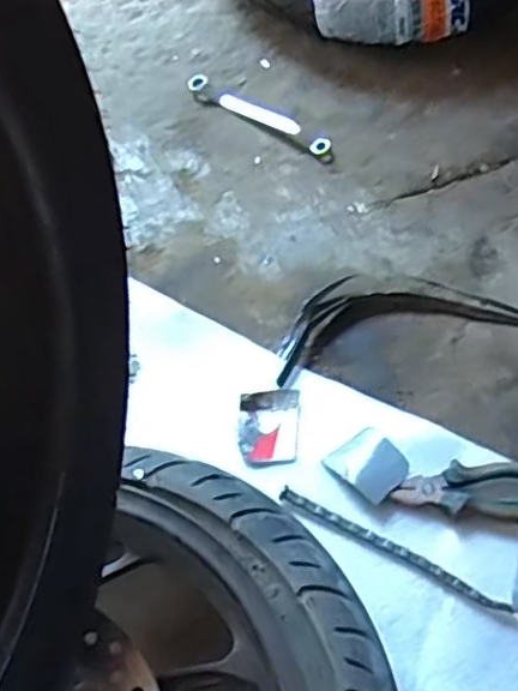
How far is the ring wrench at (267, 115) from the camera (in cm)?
87.1
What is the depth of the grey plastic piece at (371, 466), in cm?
67.1
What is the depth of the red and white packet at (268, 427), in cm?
69.6
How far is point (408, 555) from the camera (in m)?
0.638
